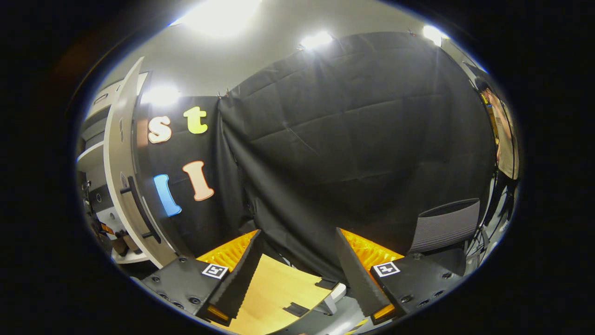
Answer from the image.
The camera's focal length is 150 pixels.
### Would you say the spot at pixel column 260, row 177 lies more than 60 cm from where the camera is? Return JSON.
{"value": true}

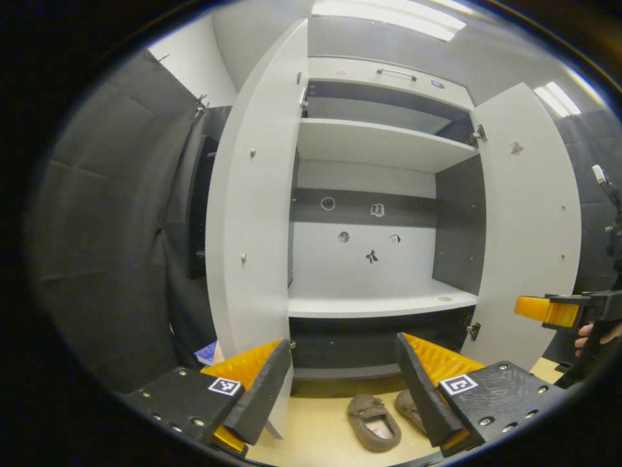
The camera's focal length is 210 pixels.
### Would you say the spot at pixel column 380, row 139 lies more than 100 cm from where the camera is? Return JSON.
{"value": false}

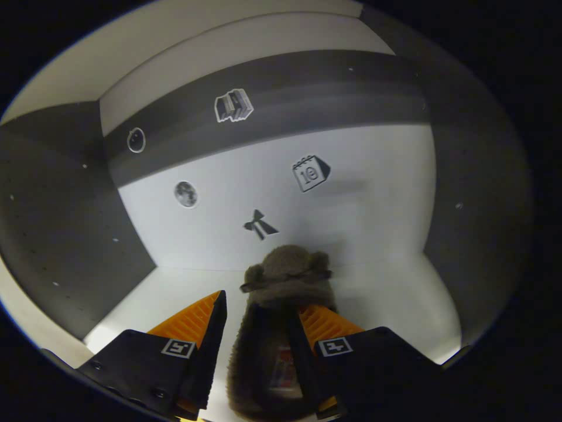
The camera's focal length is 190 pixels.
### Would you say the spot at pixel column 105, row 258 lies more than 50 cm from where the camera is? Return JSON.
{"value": false}

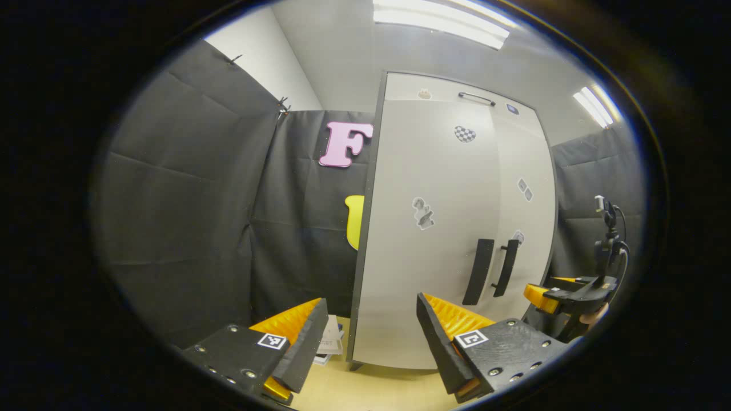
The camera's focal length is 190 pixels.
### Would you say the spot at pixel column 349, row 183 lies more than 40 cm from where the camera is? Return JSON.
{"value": true}

